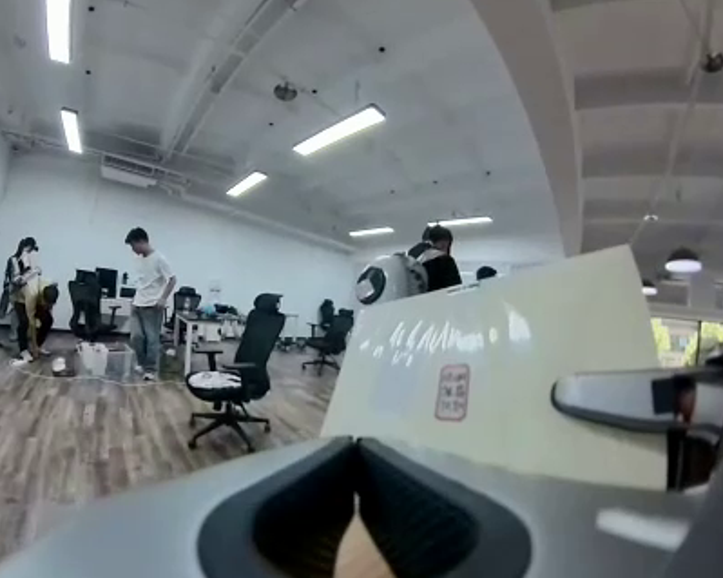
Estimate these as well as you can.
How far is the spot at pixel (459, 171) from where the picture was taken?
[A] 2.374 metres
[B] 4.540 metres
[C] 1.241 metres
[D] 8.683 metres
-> [B]
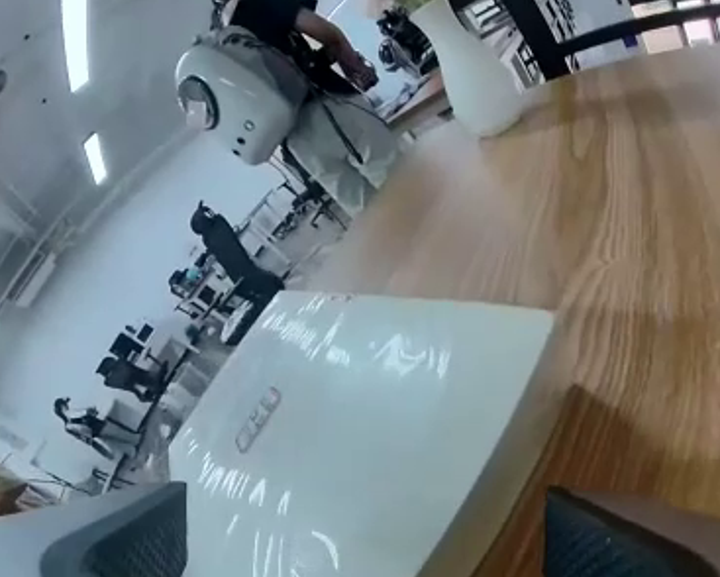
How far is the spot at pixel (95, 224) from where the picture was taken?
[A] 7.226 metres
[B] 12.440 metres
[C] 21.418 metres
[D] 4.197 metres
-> [D]
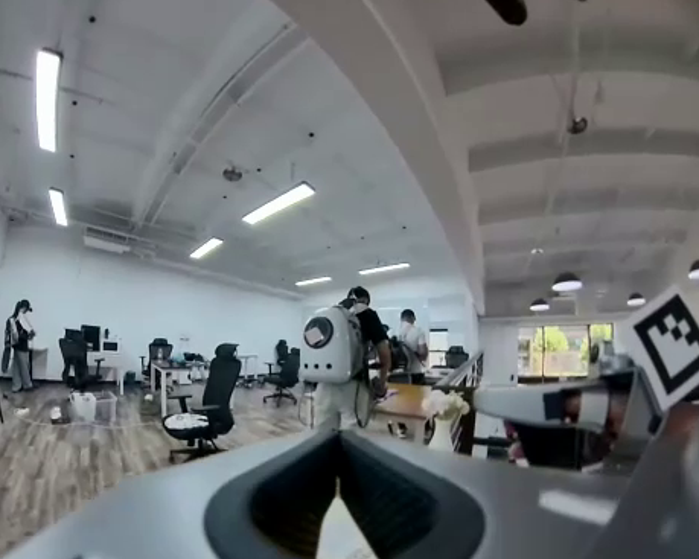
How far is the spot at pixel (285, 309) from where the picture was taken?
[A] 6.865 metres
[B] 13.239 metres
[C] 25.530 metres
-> [A]
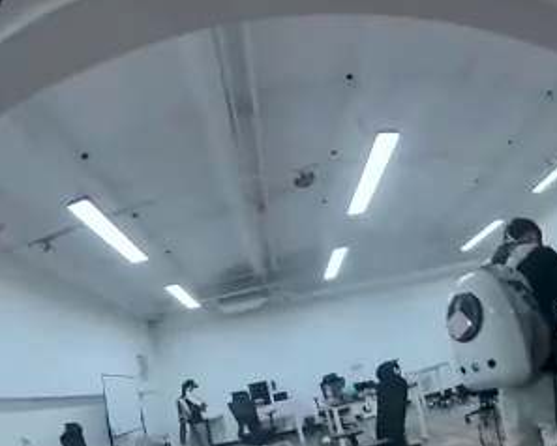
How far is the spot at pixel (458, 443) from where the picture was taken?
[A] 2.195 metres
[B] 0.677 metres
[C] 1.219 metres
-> [A]
